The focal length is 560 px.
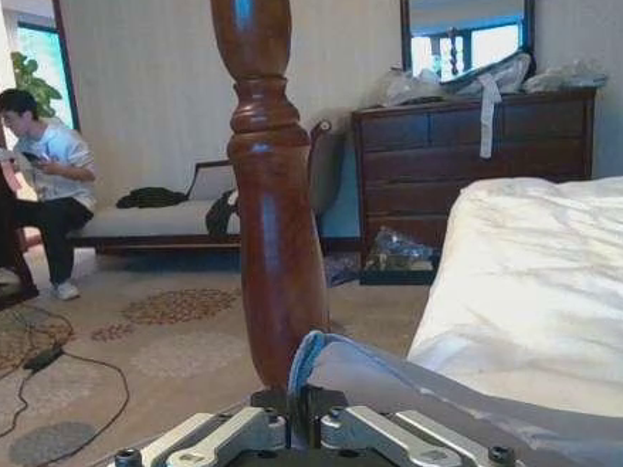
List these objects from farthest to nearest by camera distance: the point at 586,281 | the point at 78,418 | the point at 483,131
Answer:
the point at 483,131, the point at 78,418, the point at 586,281

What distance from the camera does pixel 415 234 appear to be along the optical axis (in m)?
3.148

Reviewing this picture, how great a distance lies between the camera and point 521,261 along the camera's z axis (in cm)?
78.2

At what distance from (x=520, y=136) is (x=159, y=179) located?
2411 millimetres

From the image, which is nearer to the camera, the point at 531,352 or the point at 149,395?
the point at 531,352

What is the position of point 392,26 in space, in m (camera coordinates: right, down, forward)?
(0.467, -1.212, 3.416)

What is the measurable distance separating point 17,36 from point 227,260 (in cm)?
269.4

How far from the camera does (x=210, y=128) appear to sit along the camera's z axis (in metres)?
3.843

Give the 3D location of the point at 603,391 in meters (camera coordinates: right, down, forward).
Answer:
(0.214, 0.116, 0.419)

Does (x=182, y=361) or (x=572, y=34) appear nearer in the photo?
(x=182, y=361)

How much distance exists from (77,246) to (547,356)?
3365 millimetres

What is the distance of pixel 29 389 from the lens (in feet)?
6.303

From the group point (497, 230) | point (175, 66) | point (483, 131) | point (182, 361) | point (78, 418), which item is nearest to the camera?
point (497, 230)

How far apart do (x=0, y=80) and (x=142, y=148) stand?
5.235ft

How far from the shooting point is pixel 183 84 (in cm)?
383.2

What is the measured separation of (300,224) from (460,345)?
8.16 inches

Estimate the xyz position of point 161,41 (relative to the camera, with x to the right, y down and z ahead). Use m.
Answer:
(-1.024, -1.297, 3.810)

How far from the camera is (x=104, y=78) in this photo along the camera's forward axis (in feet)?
13.069

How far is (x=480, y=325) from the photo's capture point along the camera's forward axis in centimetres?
58.8

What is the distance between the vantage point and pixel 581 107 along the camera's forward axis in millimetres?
2822

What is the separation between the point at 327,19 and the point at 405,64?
22.12 inches

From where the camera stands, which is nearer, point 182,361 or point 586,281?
point 586,281

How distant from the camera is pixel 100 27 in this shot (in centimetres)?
390.6
